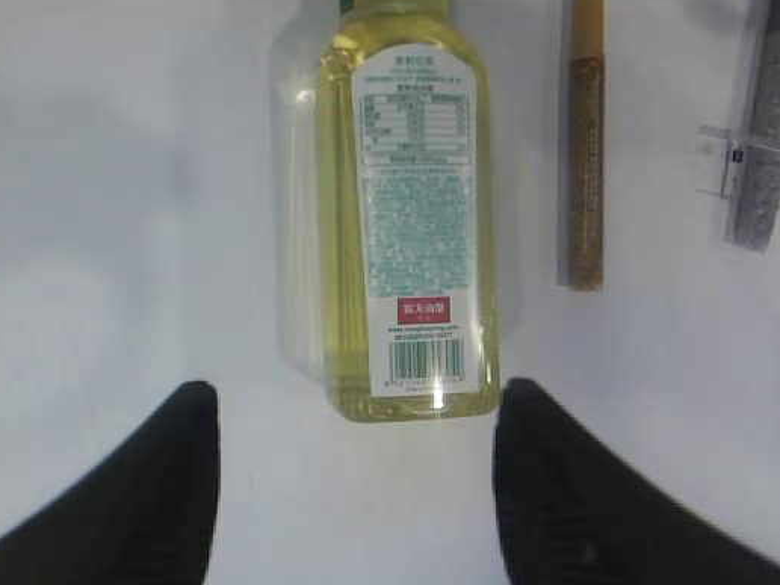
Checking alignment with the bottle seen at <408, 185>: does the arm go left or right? right
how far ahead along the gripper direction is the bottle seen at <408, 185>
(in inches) 5.3 in
